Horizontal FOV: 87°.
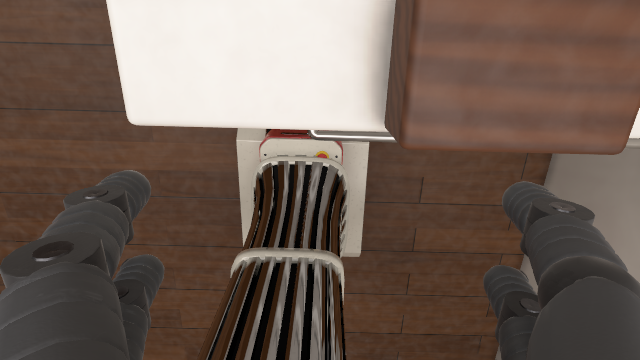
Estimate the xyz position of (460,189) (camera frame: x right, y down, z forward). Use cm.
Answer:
(59.1, 4.0, 141.4)

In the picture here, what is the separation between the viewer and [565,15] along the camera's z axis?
0.280 m

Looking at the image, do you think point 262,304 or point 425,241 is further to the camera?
point 425,241

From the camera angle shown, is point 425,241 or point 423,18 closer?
point 423,18

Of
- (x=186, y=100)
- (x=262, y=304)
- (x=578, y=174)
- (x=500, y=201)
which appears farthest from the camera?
(x=500, y=201)

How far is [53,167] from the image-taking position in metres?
1.393

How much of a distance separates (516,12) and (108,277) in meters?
0.336

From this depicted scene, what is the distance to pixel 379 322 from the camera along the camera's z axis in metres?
1.669

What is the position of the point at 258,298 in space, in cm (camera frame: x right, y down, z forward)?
(-11.4, 22.0, 62.3)

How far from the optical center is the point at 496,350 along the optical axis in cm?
172.7

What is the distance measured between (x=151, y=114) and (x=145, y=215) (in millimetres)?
1216

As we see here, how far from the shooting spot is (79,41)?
122.1cm

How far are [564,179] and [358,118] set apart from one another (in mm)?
1248

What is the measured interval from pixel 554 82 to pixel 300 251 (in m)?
0.582

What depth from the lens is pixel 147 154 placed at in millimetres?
1370

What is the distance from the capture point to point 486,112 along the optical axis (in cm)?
30.9

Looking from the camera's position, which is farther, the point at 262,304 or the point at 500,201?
the point at 500,201

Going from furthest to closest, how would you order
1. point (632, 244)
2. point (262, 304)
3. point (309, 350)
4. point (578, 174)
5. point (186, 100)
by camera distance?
point (578, 174) > point (632, 244) > point (262, 304) > point (309, 350) > point (186, 100)

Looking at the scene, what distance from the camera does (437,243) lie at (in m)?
1.507

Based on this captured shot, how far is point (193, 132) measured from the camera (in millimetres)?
1336

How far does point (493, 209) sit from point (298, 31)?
1.348 metres

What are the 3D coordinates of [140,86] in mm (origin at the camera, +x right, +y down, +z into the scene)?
(-214, -111, 401)

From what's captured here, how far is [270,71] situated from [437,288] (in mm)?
1493
